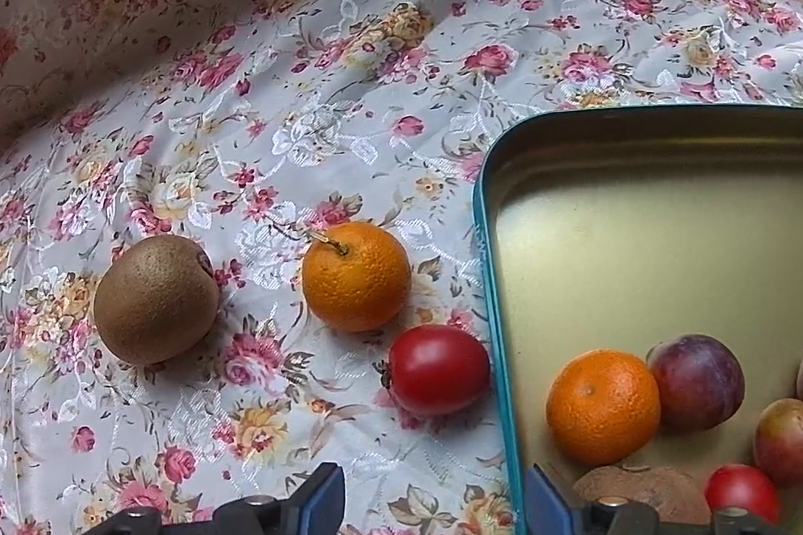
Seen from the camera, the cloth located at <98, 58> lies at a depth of 28 cm.
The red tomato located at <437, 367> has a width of 4 cm.
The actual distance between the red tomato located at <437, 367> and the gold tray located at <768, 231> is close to 17 cm.
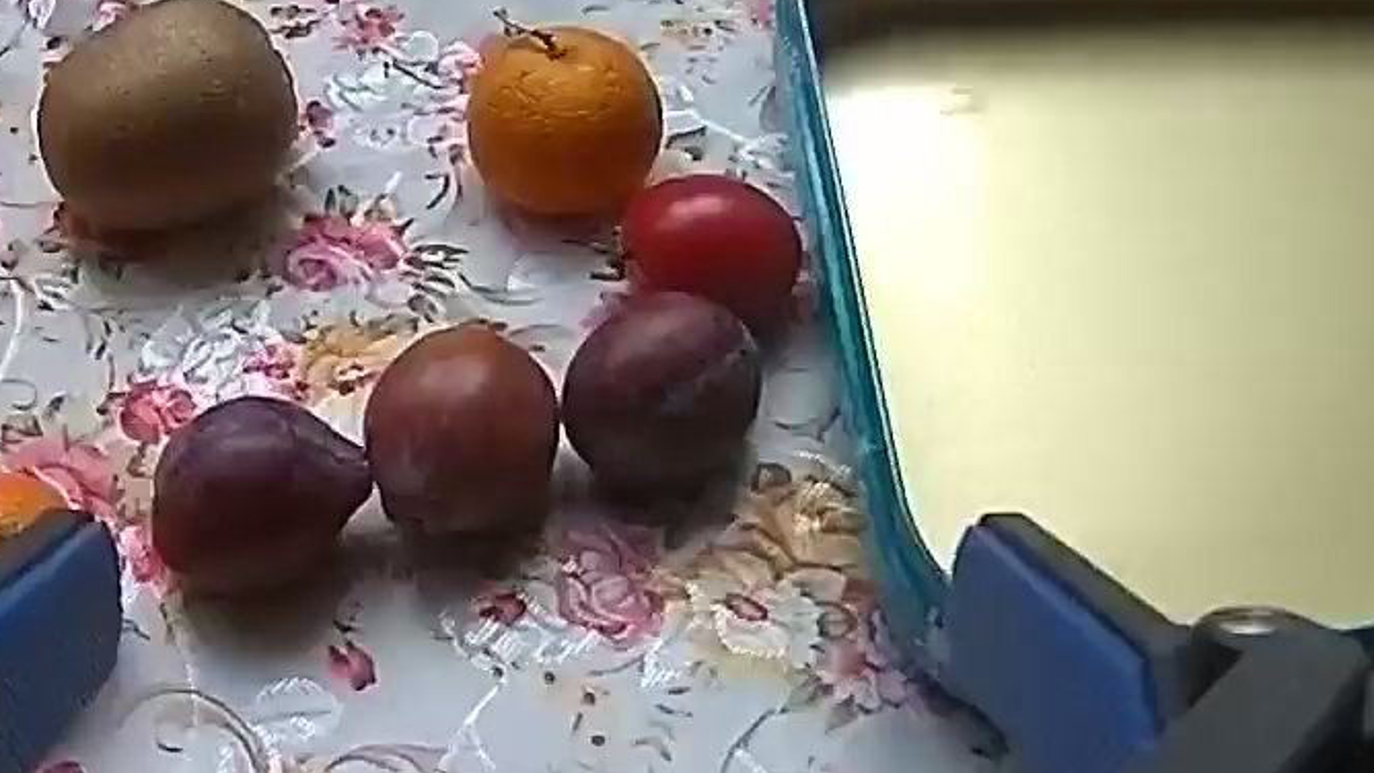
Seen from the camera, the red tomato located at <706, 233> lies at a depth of 31 cm.
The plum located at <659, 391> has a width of 4 cm.
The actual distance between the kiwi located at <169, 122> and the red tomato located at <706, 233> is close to 12 cm.
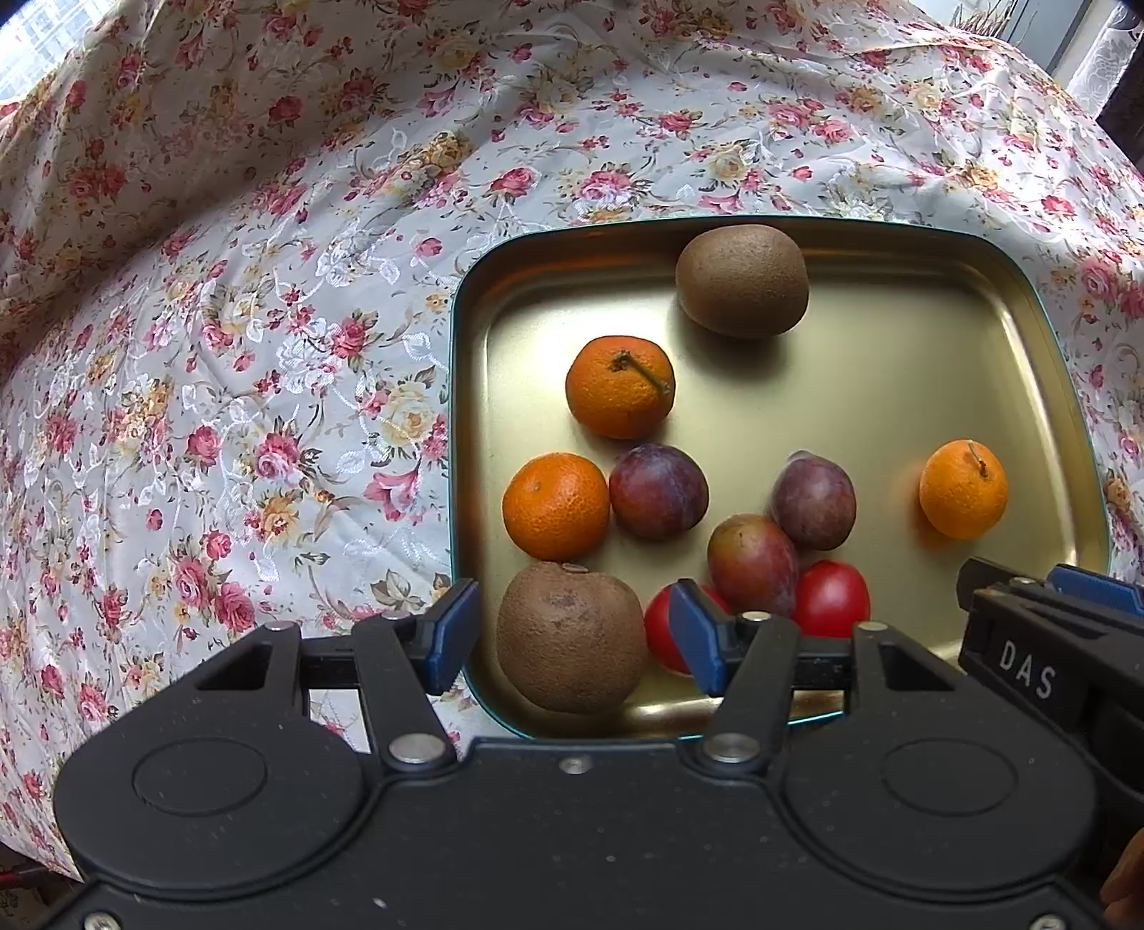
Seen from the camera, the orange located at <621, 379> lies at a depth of 20 cm.
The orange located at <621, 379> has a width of 4 cm.
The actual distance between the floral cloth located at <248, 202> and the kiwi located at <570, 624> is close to 36 cm.
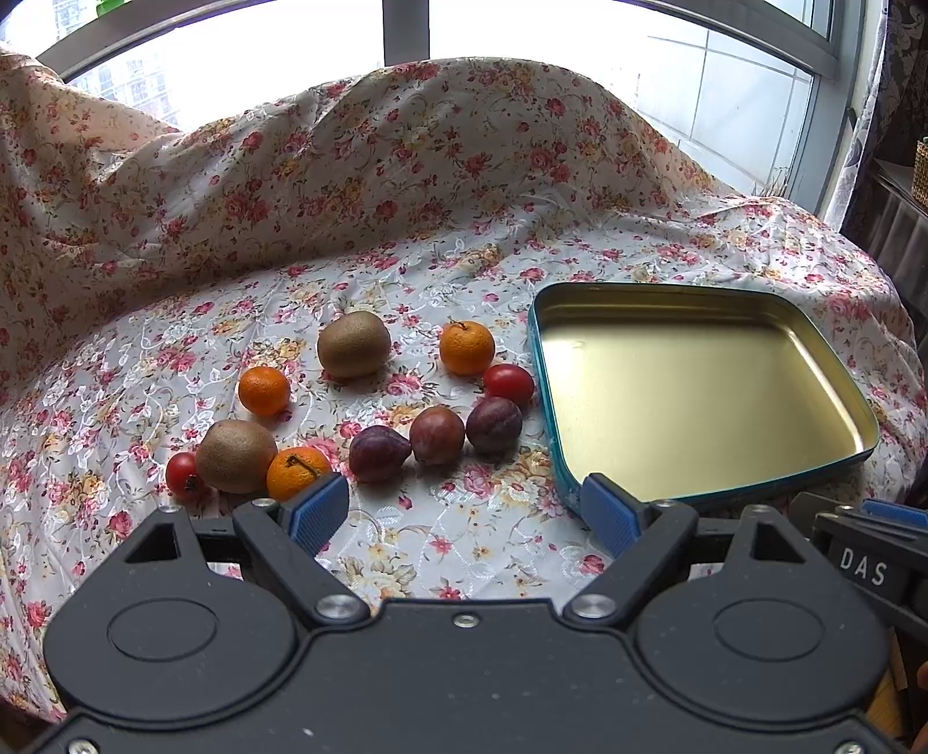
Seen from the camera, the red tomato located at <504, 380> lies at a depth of 30 cm.
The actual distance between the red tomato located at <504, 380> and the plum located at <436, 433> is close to 7 cm.
